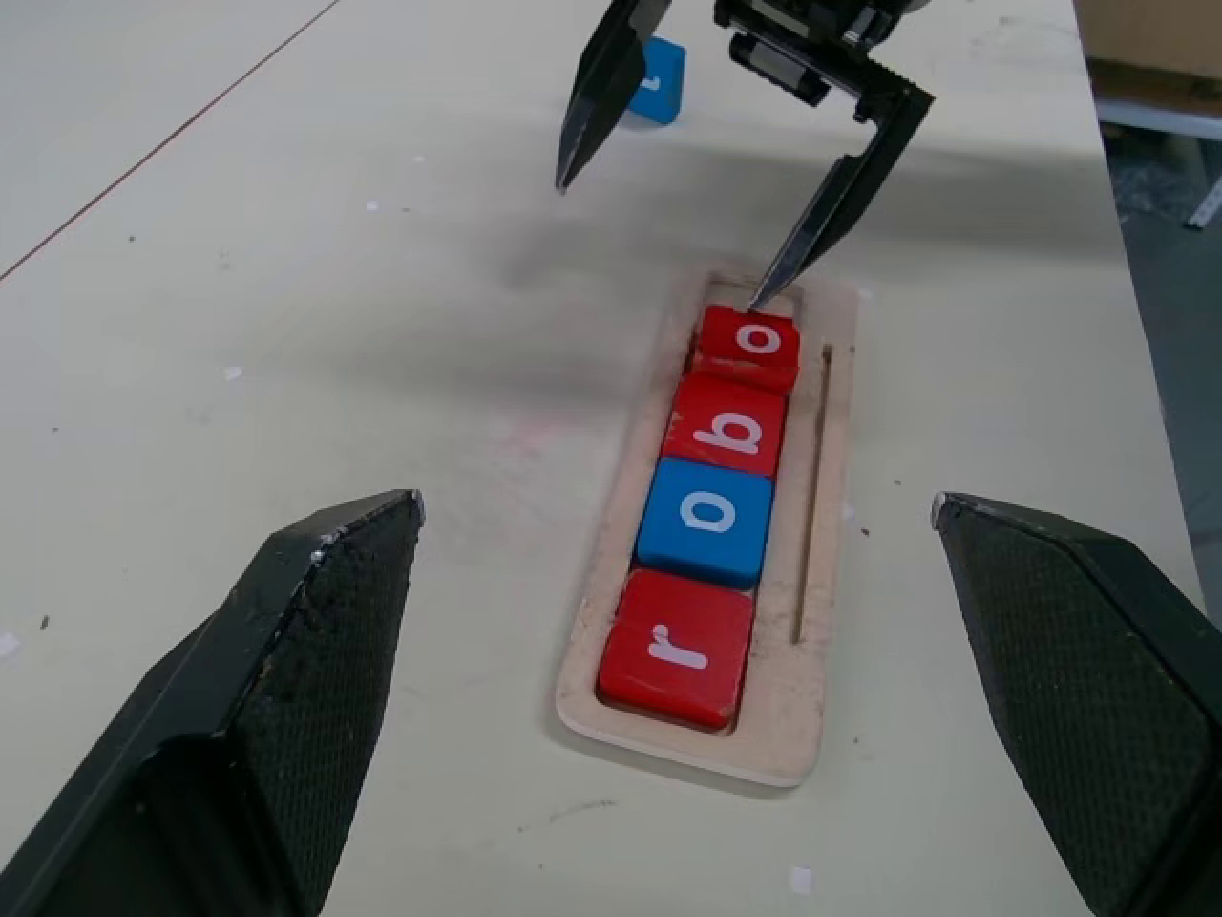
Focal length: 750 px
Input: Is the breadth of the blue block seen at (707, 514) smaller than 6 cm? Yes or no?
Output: Yes
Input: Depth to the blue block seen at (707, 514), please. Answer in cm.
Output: About 18.2 cm
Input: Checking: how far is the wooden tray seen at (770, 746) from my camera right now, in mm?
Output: About 153 mm
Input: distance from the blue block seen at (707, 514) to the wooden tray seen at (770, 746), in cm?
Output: About 5.5 cm
